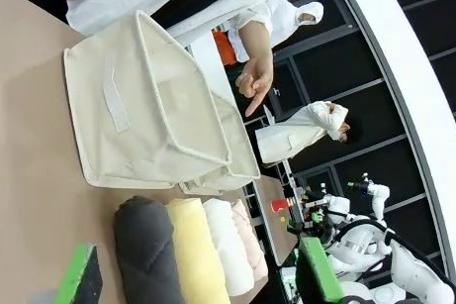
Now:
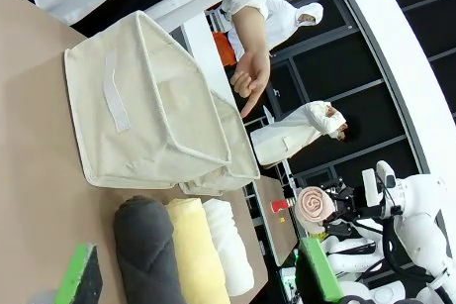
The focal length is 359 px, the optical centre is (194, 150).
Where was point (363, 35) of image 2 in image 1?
[363, 34]
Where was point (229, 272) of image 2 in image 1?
[229, 272]
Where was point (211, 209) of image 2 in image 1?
[211, 209]
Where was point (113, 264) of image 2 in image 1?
[113, 265]
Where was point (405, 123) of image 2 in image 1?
[405, 122]
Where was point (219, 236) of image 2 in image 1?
[218, 235]
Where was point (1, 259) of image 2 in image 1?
[0, 260]
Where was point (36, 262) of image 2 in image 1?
[35, 263]
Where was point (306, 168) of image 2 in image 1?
[306, 168]
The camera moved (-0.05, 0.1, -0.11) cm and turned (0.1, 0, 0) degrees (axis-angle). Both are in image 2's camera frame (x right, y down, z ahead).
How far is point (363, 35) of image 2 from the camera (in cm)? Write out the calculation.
In image 1: (363, 34)
Lens distortion: too large to triangulate
Depth ≈ 386.2 cm
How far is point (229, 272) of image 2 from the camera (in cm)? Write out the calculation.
In image 1: (229, 272)
Lens distortion: too large to triangulate
Depth ≈ 71.8 cm
